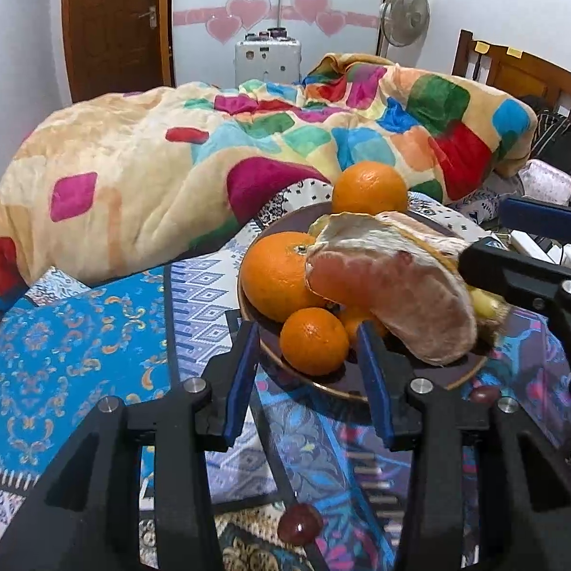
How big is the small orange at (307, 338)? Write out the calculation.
True size ≈ 3.7 cm
Edge pixels: (282, 327), (346, 356)
Size in pixels = sqrt((346 - 282)^2 + (356 - 327)^2) = 70 px
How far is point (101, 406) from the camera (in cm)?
6.0
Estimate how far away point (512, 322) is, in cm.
20.2
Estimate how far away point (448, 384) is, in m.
0.144
